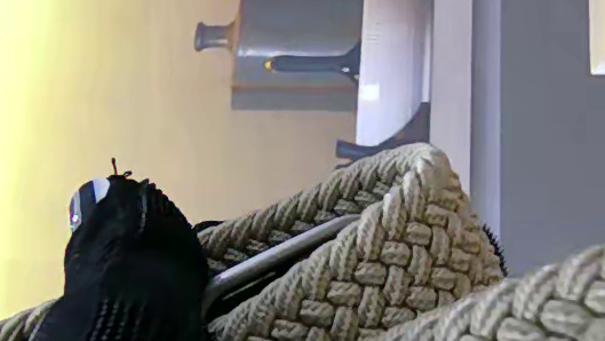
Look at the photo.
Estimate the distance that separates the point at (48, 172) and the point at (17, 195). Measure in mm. ~26 mm
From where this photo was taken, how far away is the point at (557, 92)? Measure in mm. ~397 mm
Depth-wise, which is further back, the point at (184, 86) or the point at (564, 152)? the point at (184, 86)
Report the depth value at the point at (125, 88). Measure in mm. ~457 mm
